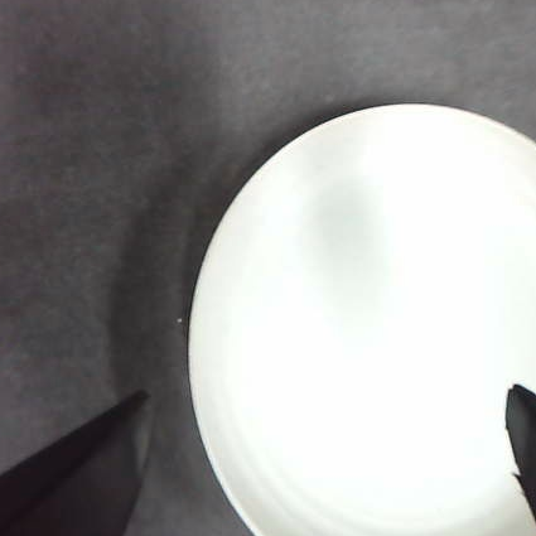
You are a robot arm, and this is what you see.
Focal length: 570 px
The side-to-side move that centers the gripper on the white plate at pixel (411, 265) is 3.5cm to the right.
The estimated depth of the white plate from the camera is 26.1cm.
